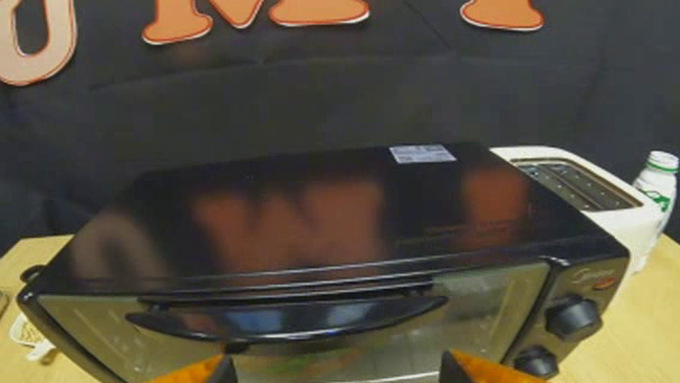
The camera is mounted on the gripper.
[request] Is the small white bottle at (657, 186) less than 700 mm out from the lens?
[reply] Yes
[request] How far are the white slot toaster at (579, 186) and the small white bottle at (657, 186) from each other in mm?
[reply] 116 mm
[request] Please give distance of point (626, 39) from the toaster oven at (326, 276). In mm, please.
[reply] 884 mm
[request] What depth would a depth sensor at the camera report for the toaster oven at (326, 276) in mm?
[reply] 182 mm
[request] How far off is the white slot toaster at (579, 186) from whoever took this picture in mm?
[reply] 361 mm
[request] Find the distance between point (578, 311) and point (234, 228). In mm, please.
[reply] 219 mm
[request] From where this photo was taken, how far away is point (626, 39) in mm?
[reply] 624 mm
[request] What's the z-distance of point (340, 25) from the camera in mm?
[reply] 642 mm
